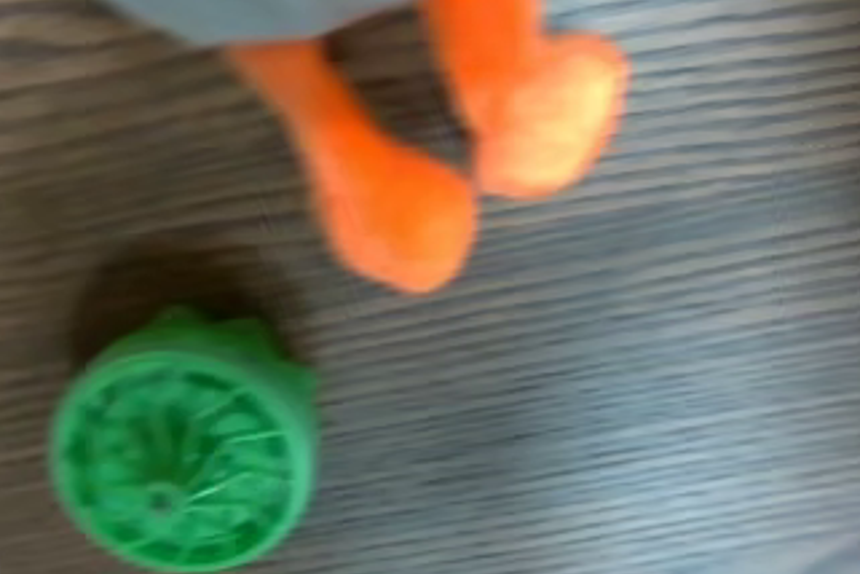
Which side of the image centre is crowded by the green ridged plastic wheel, right or left?
left
If the camera pans right, does the green ridged plastic wheel leave the frame earlier or later than whatever is at the centre right now?
earlier
